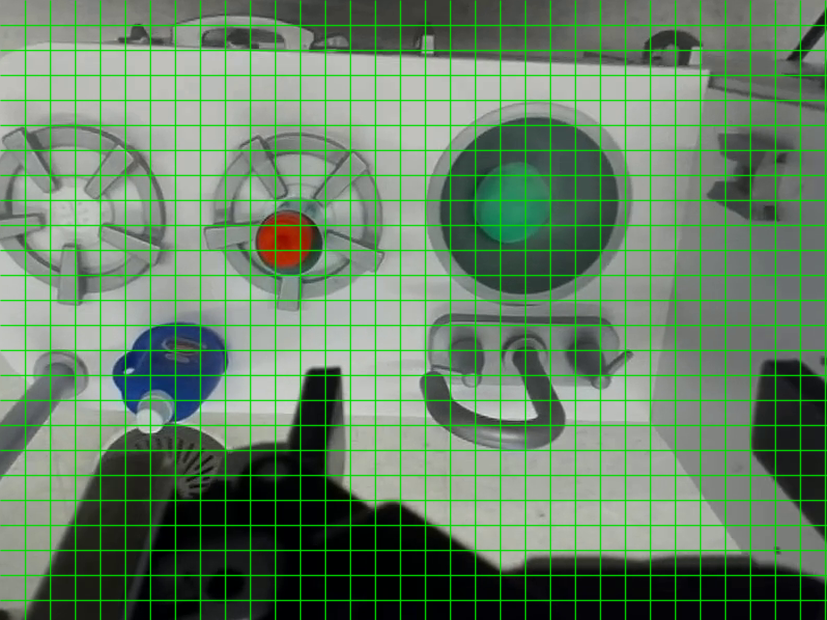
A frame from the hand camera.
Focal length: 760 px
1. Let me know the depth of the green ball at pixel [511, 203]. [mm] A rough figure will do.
613
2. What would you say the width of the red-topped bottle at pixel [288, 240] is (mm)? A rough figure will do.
48
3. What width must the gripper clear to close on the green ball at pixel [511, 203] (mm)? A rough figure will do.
62
